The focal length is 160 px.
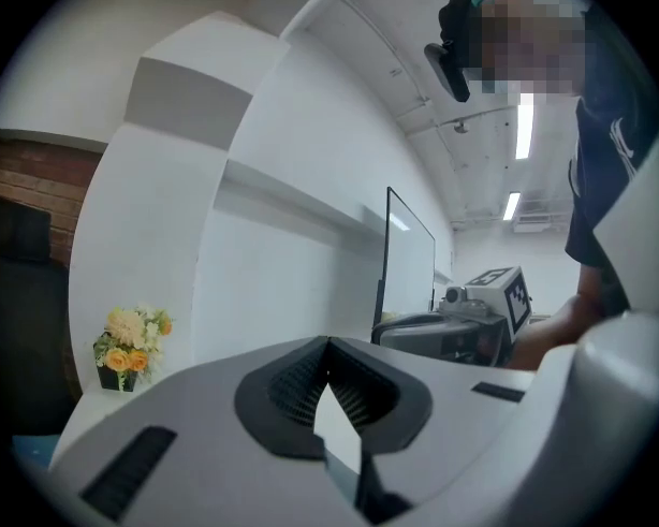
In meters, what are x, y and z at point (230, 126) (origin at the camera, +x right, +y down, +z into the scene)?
(-0.304, -0.425, 0.356)

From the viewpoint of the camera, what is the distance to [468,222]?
141.54 inches

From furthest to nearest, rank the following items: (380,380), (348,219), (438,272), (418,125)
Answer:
(438,272), (418,125), (348,219), (380,380)

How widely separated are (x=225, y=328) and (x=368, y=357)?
0.709 metres

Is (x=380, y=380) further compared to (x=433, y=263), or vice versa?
(x=433, y=263)

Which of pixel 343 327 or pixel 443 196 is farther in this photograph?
pixel 443 196

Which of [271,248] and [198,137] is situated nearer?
[198,137]

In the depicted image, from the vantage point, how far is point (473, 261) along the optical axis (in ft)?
11.865

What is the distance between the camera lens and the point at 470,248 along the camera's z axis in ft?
12.260

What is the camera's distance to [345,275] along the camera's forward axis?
1062 mm

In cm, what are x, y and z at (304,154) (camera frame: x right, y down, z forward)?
(-11.4, -50.7, 65.6)

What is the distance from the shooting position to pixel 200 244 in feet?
1.267

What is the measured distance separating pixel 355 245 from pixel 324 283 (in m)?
0.380

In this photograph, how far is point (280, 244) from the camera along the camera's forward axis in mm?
748

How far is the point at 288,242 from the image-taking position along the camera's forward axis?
0.776m

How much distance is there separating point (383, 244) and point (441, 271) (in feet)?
7.171

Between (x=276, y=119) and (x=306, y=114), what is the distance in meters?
0.216

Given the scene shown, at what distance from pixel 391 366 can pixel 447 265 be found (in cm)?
408.0

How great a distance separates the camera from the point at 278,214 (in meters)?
0.735

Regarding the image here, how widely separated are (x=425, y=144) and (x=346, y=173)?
193.5 cm

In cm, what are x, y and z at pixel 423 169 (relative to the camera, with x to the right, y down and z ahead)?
(147.8, -147.4, 211.7)

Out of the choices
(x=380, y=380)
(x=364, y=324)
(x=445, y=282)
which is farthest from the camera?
(x=445, y=282)

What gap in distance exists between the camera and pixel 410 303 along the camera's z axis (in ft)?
3.658
